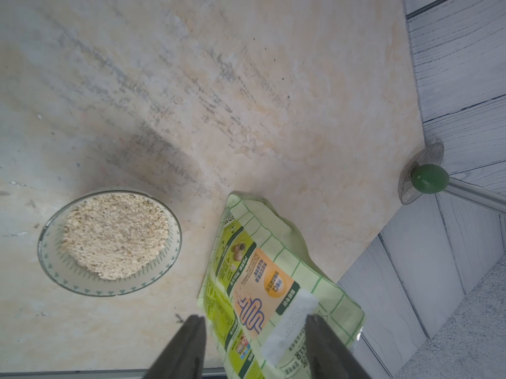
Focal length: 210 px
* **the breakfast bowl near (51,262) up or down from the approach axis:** down
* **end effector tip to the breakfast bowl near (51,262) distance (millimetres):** 196
